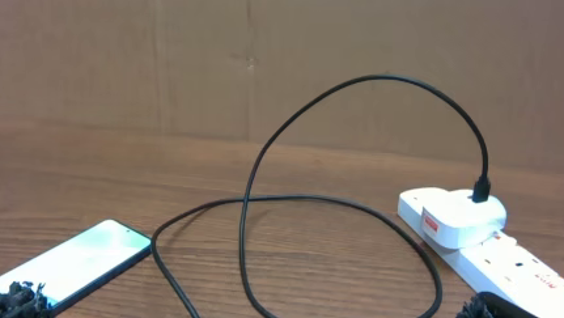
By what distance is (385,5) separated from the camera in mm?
553

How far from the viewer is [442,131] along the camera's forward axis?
60.1 cm

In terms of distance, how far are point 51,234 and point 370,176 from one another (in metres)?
0.38

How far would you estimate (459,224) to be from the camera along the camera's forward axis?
0.37 m

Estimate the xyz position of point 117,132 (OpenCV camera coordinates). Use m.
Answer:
(-0.269, -0.043, 0.679)

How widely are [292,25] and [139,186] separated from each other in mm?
297

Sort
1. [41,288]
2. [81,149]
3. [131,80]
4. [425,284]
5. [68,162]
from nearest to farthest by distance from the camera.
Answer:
1. [41,288]
2. [425,284]
3. [68,162]
4. [81,149]
5. [131,80]

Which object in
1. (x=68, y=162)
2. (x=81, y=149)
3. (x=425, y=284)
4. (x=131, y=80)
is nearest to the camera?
(x=425, y=284)

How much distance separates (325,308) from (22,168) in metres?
0.46

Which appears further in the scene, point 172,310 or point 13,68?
point 13,68

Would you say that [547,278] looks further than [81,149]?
No

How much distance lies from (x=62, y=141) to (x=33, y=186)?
142 mm

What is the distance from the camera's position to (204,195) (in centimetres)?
50.7

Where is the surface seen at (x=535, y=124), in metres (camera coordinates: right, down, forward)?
(0.337, -0.045, 0.576)

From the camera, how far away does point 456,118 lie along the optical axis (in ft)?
1.94

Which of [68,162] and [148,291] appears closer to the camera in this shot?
[148,291]

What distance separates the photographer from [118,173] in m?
0.55

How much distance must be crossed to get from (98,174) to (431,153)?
0.46 meters

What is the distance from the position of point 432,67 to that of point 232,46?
27.7 centimetres

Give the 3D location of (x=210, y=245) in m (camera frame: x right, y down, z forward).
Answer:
(-0.072, 0.085, 0.419)

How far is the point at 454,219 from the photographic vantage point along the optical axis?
0.38 meters

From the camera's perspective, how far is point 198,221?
0.46 meters

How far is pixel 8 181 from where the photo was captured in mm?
525
